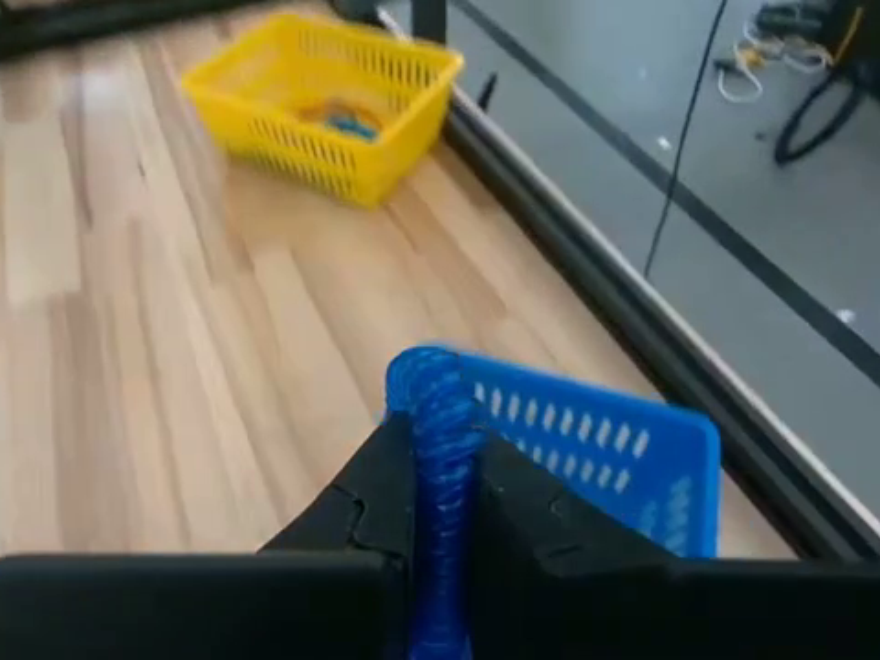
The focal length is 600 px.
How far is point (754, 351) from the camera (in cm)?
129.5
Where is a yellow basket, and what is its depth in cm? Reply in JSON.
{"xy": [323, 96], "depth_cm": 44.4}
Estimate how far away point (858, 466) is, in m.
1.125
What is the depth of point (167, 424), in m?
0.285
